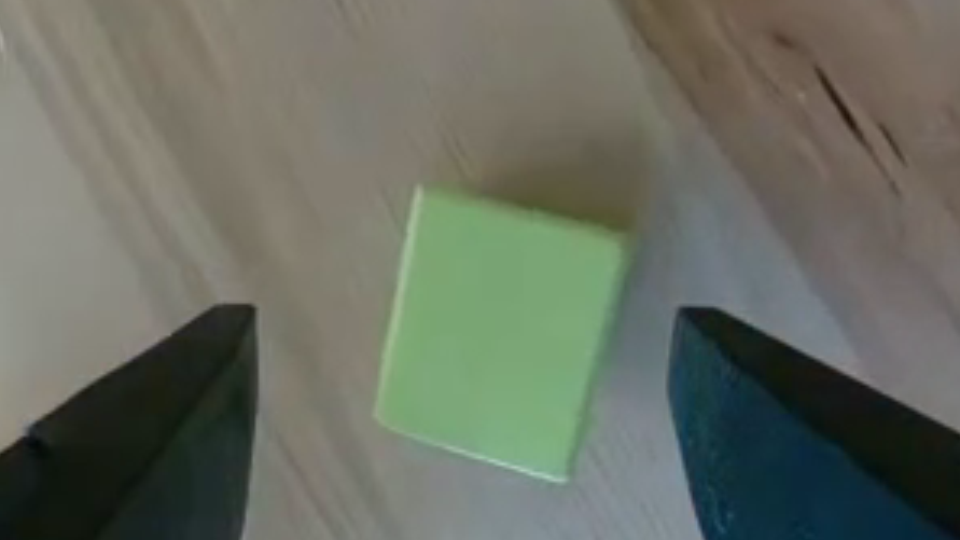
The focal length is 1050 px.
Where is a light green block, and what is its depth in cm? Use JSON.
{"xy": [499, 331], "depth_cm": 14.1}
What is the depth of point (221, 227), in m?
0.168
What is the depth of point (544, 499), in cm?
16.3
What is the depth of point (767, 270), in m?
0.147
